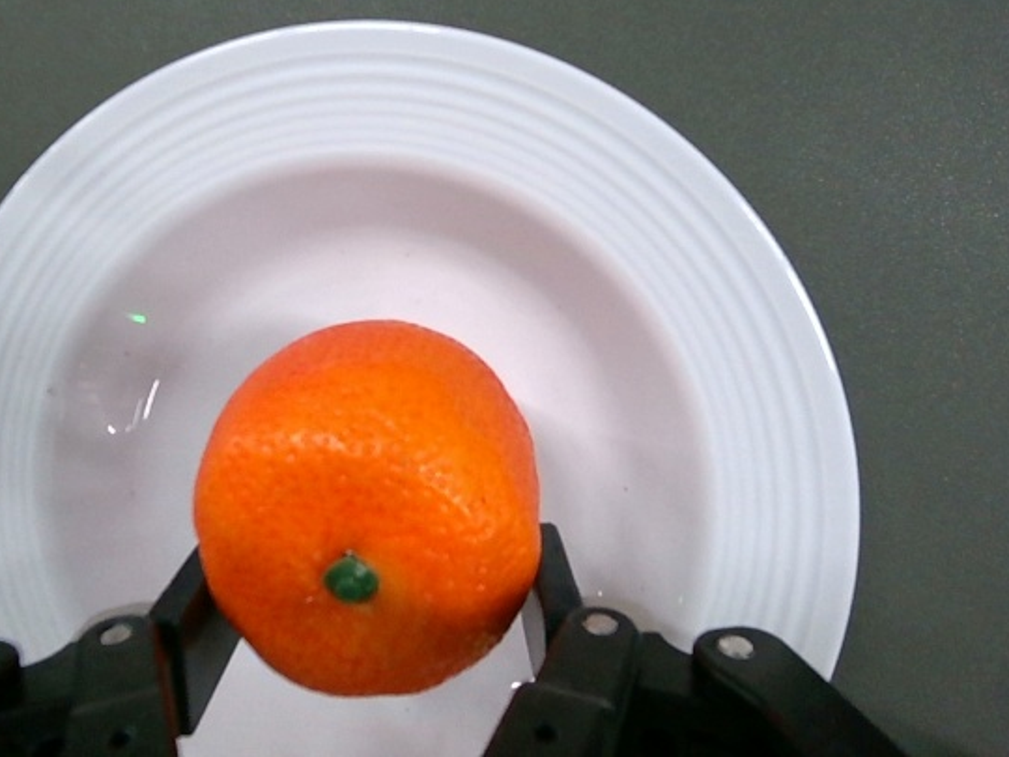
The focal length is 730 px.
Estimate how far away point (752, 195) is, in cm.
18.3
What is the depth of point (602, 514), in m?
0.18
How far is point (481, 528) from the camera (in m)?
0.12
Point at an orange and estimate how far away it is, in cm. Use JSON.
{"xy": [367, 496], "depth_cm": 11.4}
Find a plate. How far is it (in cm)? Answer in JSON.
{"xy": [385, 68], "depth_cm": 16.0}
